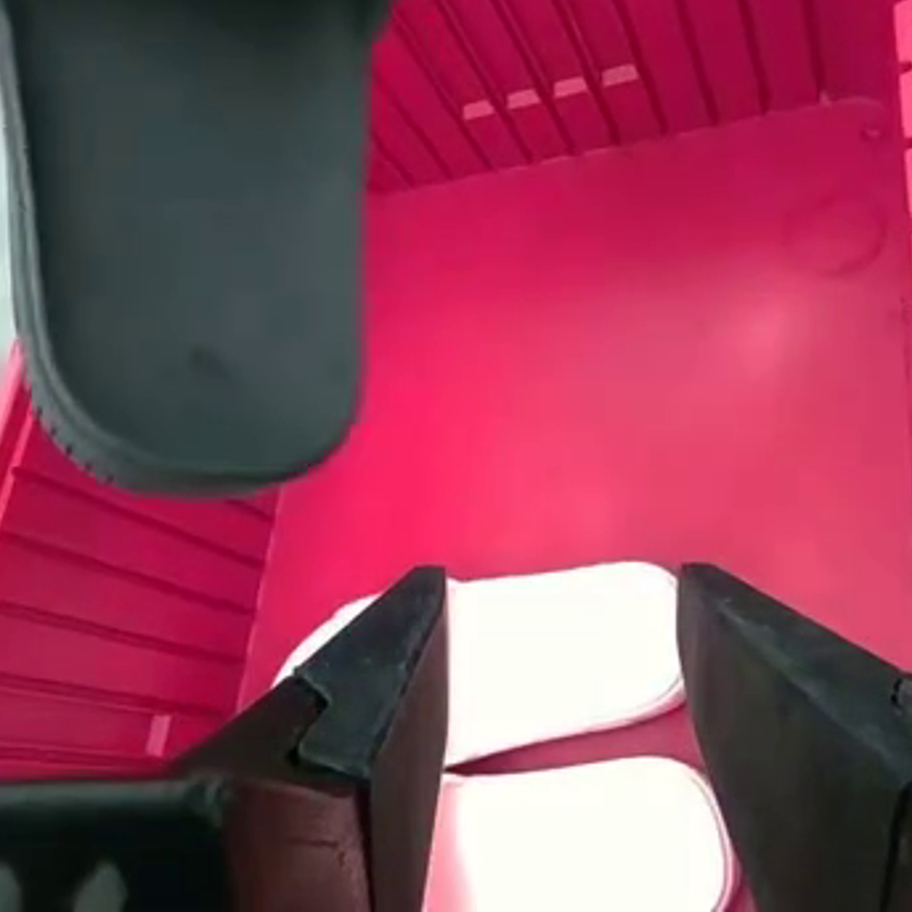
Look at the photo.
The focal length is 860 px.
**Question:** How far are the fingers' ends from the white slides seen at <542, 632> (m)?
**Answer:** 0.335

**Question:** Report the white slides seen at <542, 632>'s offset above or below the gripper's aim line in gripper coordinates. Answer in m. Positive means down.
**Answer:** 0.183

